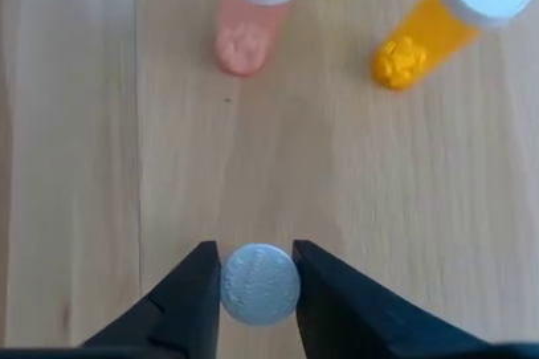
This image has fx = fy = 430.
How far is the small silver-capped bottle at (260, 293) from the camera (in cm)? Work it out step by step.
Physical size ≈ 1.8 cm
Edges: (260, 244), (260, 326)
Size in the image = 326 - 244 = 82 px
Distance from the camera = focal length · physical size / size in the image = 430 · 1.8 / 82 = 9.4 cm
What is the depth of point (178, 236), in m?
0.167
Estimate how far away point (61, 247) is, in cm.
30.6
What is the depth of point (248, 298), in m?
0.097
